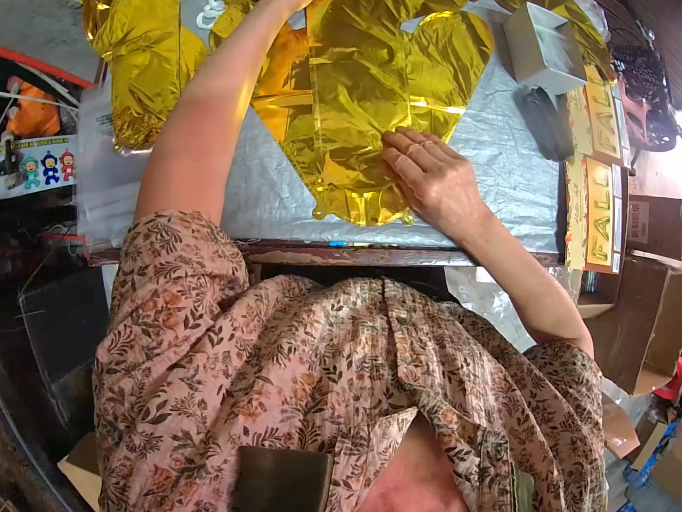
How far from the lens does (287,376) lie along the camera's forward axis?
0.188 metres

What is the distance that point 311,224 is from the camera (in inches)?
14.22

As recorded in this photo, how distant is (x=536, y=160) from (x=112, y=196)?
2.038 ft

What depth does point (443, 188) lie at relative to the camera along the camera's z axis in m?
0.290

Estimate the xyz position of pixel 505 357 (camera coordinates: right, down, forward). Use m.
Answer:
(0.199, 0.118, 0.307)

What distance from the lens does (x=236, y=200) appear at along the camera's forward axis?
360mm

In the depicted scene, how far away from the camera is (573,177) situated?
0.350m

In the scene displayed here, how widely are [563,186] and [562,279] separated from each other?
706 millimetres

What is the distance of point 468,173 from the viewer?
30.2 centimetres

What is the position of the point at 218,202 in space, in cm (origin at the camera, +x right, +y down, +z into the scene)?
(-11.3, -5.1, 26.2)

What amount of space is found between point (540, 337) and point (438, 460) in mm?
253

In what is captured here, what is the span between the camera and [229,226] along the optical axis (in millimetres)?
363

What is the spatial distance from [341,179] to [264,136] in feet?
0.366

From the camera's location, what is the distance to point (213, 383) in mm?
156

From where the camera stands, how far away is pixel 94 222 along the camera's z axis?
33.7 cm

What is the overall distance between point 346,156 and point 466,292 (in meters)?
0.919

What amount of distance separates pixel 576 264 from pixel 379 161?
338 mm

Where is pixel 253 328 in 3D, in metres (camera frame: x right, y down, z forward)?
(-0.069, 0.058, 0.227)
